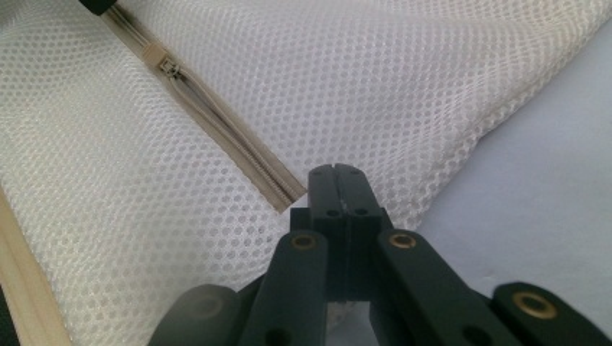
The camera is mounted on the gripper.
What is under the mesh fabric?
The mesh fabric lies on a pale, smooth surface with a light wooden edge at the left.
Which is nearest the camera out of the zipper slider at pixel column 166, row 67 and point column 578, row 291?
Point column 578, row 291
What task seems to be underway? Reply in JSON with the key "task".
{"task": "handling a zippered mesh bag, possibly to work its zipper"}
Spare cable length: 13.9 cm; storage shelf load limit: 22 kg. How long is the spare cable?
The spare cable is 13.9 cm long.
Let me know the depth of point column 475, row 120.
Roughly 101 millimetres
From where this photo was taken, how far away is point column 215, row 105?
Roughly 134 millimetres
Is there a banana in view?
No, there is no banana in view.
